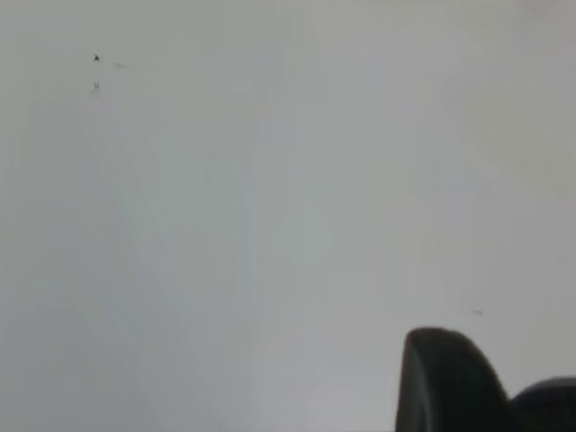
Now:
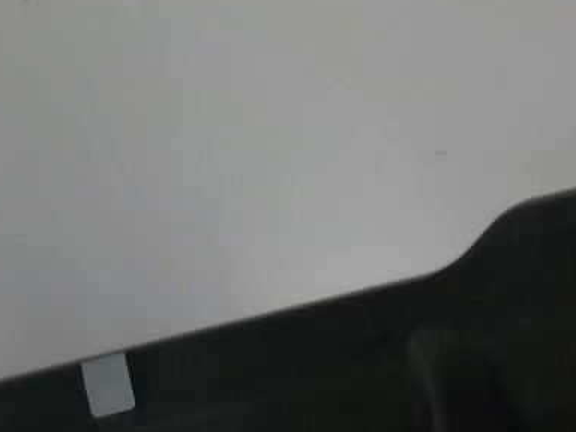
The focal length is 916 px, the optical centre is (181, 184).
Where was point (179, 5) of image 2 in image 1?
[238, 121]
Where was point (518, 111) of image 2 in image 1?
[560, 289]
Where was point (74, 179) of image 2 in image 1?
[99, 262]
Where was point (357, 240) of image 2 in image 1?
[376, 383]
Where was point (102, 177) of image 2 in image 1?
[128, 266]
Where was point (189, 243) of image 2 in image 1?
[201, 349]
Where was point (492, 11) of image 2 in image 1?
[545, 188]
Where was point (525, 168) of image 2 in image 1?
[561, 347]
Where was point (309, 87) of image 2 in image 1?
[351, 222]
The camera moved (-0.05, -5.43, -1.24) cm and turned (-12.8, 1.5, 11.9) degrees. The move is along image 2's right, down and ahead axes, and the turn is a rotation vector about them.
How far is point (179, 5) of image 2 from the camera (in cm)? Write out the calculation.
Same point in image 1: (238, 121)
Lens distortion: small
Without the rotation = (238, 121) rotated by (12.8, -1.5, -11.9) degrees = (179, -98)
Parallax in y = -98 - 5 = -103 px
Pixels from centre = -98 - 184 = -282 px
Depth = (focal length · move down - pixels from centre · move ahead) / parallax = (916 · (-5.43) - (-282) · (-1.24)) / (-103) = (-4973.88 - 349.68) / (-103) = -5323.56 / (-103) = 51.7 cm
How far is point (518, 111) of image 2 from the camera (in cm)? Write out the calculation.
Same point in image 1: (560, 289)
Lens distortion: small
Without the rotation = (560, 289) rotated by (12.8, -1.5, -11.9) degrees = (528, 7)
Parallax in y = 7 - 111 = -104 px
Pixels from centre = 7 - 184 = -177 px
Depth = (focal length · move down - pixels from centre · move ahead) / parallax = (916 · (-5.43) - (-177) · (-1.24)) / (-104) = (-4973.88 - 219.48) / (-104) = -5193.36 / (-104) = 49.9 cm
